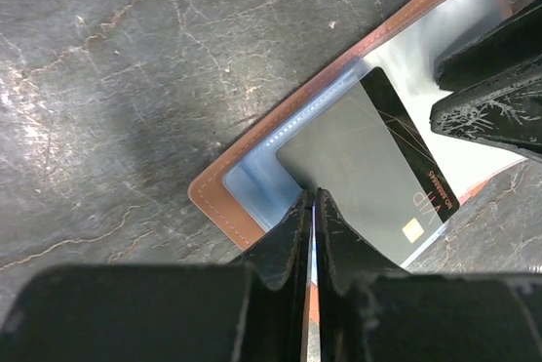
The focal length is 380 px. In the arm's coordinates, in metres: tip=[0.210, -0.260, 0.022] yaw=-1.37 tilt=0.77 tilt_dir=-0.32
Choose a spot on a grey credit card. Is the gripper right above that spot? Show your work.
Grey credit card: at (370, 170)
Going straight down, the gripper lands at: (299, 191)
Offset right in the picture ≈ 0.027 m
Offset up in the picture ≈ 0.009 m
Picture right, in the arm's axes = (cos(yaw), sin(yaw)) = (cos(-1.37), sin(-1.37)) = (0.199, -0.980)
Picture up, in the arm's axes = (-sin(yaw), cos(yaw)) = (0.980, 0.199)
Move = offset right × picture right + offset up × picture up = 0.027 × (0.199, -0.980) + 0.009 × (0.980, 0.199) = (0.014, -0.025) m
Goal = tip + move = (0.210, -0.260) + (0.014, -0.025) = (0.224, -0.285) m
Length of the move = √(0.014² + (-0.025)²) = 0.029 m
Lined up (within 0.02 m)? 0.029 ≥ 0.02, so no
